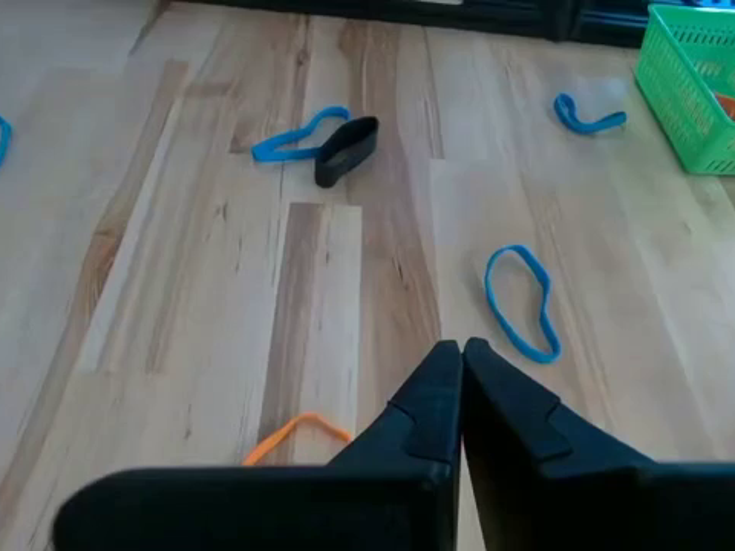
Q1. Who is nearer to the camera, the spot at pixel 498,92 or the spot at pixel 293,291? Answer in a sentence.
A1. Between the spot at pixel 498,92 and the spot at pixel 293,291, the one that comes first in depth is the spot at pixel 293,291.

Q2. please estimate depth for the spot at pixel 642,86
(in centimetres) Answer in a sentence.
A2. Measured from the camera, the spot at pixel 642,86 is 39.8 centimeters away.

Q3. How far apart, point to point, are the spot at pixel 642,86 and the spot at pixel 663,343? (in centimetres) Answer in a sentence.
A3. The 3D distance between the spot at pixel 642,86 and the spot at pixel 663,343 comes to 25.0 centimeters.

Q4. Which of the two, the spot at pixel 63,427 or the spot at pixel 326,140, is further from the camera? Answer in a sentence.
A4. Depth comparison of the spot at pixel 63,427 and the spot at pixel 326,140: the farther is the spot at pixel 326,140.

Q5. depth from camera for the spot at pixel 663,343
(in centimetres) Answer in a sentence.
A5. From the lens, the spot at pixel 663,343 is about 26.5 centimeters away.

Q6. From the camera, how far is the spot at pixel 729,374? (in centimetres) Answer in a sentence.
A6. The range from the camera to the spot at pixel 729,374 is 25.5 centimeters.

